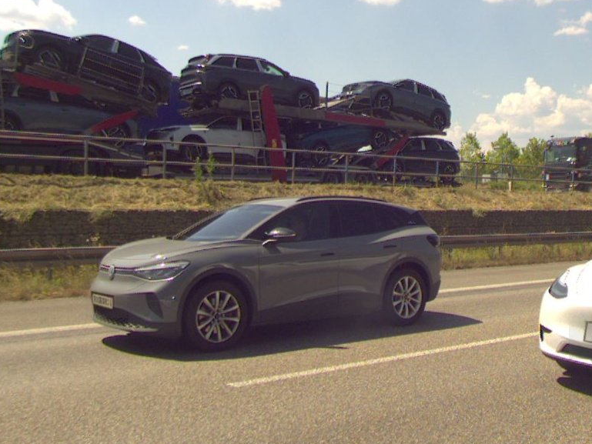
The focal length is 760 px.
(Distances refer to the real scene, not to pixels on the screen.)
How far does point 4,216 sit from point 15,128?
101 inches

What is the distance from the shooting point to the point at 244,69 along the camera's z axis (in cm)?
2361

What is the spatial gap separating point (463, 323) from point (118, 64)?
14580mm

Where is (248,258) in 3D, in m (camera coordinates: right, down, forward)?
(-0.50, 0.38, 8.26)

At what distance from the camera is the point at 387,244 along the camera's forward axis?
31.0 ft

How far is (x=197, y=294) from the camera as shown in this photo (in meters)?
7.97

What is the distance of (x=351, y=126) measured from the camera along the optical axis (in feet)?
85.9

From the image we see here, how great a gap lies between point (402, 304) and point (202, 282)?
2.90m

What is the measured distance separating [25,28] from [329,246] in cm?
1429

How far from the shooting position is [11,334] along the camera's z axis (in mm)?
9022

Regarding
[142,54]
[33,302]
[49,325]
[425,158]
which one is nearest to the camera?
[49,325]

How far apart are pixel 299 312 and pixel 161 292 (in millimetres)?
1587

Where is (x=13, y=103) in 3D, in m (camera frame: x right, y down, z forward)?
(-7.07, -2.88, 19.81)

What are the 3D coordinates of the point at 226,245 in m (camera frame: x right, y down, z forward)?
(-0.73, 0.23, 8.24)

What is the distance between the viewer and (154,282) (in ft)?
27.2

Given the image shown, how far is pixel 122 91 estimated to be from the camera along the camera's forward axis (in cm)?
2123

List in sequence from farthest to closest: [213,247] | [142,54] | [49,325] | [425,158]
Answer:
[425,158] → [142,54] → [49,325] → [213,247]

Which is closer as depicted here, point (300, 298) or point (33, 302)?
point (300, 298)

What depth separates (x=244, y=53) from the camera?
2398 cm

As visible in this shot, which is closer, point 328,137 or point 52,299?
point 52,299

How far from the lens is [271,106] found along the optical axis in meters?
23.8

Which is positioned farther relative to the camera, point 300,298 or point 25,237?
point 25,237

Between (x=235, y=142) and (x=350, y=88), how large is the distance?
8132 mm
